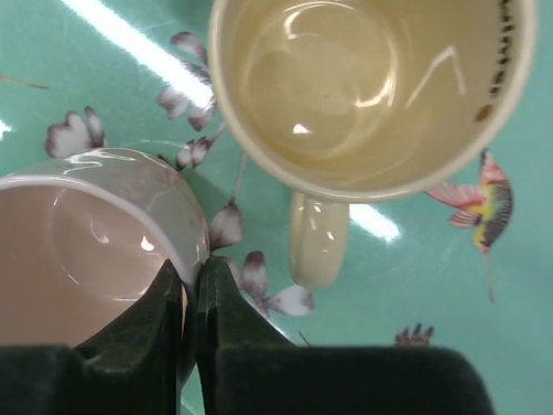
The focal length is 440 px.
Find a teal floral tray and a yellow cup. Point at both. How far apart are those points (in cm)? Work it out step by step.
Teal floral tray: at (51, 17), depth ≈ 20.7 cm
Yellow cup: at (369, 66), depth ≈ 19.1 cm
Gap across the image ≈ 15.0 cm
Depth gap = 20.7 - 19.1 = 1.6 cm
Distance = sqrt(gap across the image^2 + depth gap^2) = sqrt(15.0^2 + 1.6^2) = 15.1 cm
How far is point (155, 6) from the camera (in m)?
0.202
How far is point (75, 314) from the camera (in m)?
0.181
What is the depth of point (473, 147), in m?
0.110
